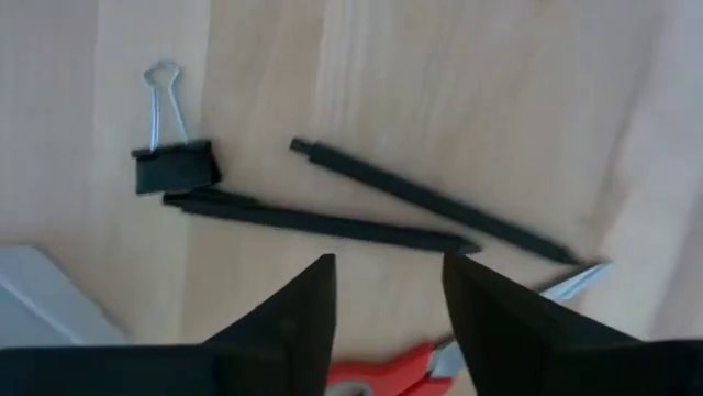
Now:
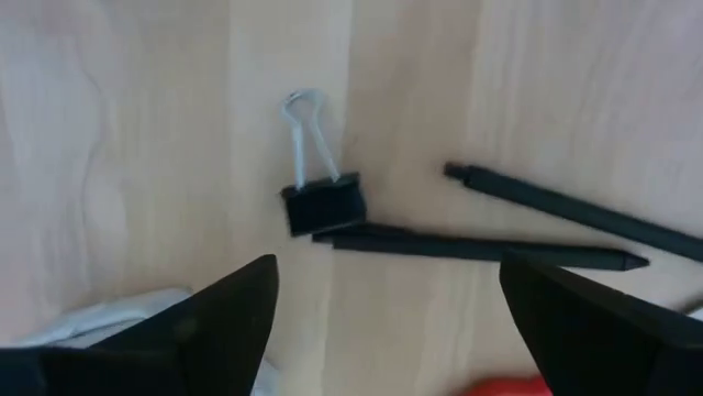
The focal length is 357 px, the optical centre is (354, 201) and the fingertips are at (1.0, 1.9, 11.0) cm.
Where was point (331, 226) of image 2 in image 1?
[177, 187]
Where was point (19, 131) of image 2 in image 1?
out of view
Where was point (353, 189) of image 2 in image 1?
[202, 155]
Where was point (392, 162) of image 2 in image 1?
[247, 133]
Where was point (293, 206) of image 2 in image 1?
[141, 166]
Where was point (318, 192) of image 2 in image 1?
[166, 154]
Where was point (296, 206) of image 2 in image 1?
[143, 166]
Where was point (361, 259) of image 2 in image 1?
[214, 225]
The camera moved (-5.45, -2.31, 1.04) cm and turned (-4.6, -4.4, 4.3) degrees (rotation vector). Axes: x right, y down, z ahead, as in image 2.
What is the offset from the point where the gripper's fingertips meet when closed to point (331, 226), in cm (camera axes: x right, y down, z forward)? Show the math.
Match in image 1: (177, 187)
Lens distortion: small
Without the rotation = (177, 187) rotated by (4.6, 4.4, -4.3) degrees = (208, 171)
Disparity in x = 208 - 331 = -123 px
Pixels from centre = 208 - 354 = -146 px
Depth = (focal length * move right - pixels from centre * move ahead) / disparity = (357 * (-5.45) - (-146) * 1.04) / (-123) = (-1945.65 - (-151.84)) / (-123) = -1793.81 / (-123) = 14.6 cm
Right of the camera = (x - centre x) * depth / focal length = (331 - 354) * 14.6 / 357 = -0.9 cm
Down from the camera = (y - centre y) * depth / focal length = (226 - 201) * 14.6 / 357 = 1.0 cm
Offset = (right, down, depth) - fingertips = (-0.9, 1.0, 14.6) - (1.0, 1.9, 11.0) = (-1.9, -0.9, 3.6) cm
Is that point where the fingertips would close? no
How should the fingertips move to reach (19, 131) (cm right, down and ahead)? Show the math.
Match in image 1: out of view, so can't triangulate
Depth ≈ 14.8 cm
Right of the camera ≈ -14.1 cm
Down from the camera ≈ -2.9 cm
Offset = (right, down, depth) - fingertips = (-14.1, -2.9, 14.8) - (1.0, 1.9, 11.0) = (-15.1, -4.8, 3.8) cm
Is that point where the fingertips would close? no
